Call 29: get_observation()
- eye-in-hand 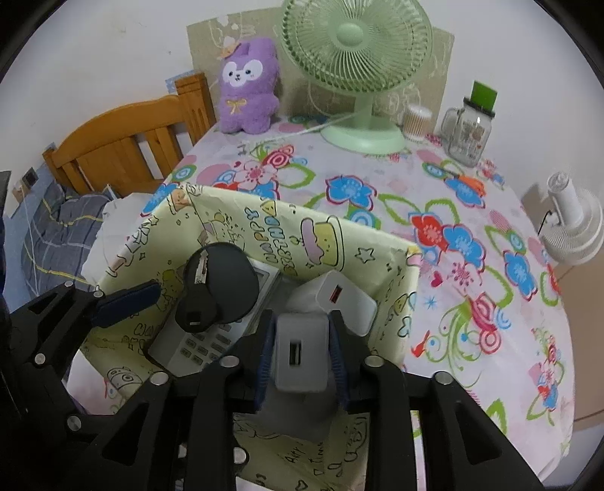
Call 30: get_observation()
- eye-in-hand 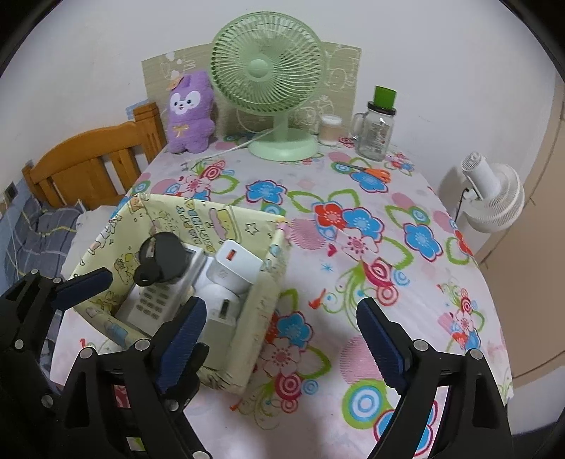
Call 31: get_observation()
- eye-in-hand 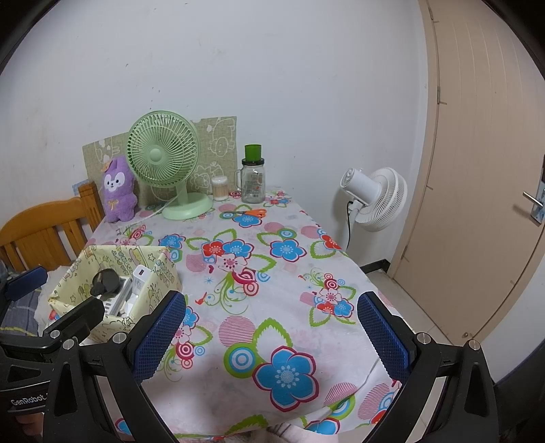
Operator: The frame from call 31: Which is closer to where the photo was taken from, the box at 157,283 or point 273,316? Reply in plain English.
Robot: Weighing the box at 157,283 against point 273,316 for camera distance, the nearer is the box at 157,283.
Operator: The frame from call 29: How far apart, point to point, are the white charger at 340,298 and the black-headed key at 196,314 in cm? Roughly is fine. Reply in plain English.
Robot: Straight-line distance, the white charger at 340,298 to the black-headed key at 196,314: 9 cm.
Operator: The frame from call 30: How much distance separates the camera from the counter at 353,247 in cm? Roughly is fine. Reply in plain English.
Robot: The camera is separated from the counter at 353,247 by 30 cm.
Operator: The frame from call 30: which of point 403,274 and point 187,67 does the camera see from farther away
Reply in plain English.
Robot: Between point 187,67 and point 403,274, the one that lies farther from the camera is point 187,67.
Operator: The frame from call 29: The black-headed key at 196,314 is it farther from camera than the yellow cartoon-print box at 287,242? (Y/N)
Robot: N.
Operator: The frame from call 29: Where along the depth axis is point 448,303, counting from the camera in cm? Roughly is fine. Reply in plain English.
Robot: The picture puts point 448,303 at a depth of 21 cm.
